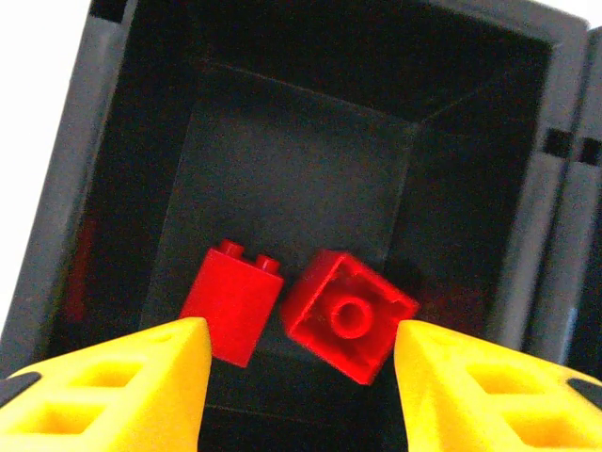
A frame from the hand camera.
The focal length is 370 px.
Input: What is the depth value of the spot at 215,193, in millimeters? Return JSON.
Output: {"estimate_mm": 155}
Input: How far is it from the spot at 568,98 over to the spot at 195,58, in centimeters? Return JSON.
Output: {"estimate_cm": 12.5}
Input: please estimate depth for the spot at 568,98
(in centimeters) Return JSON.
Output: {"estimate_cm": 9.4}
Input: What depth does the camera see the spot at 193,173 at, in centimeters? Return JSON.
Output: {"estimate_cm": 15.4}
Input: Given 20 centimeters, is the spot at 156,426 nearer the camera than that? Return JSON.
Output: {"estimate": true}
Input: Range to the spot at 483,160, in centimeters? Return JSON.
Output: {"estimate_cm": 11.3}
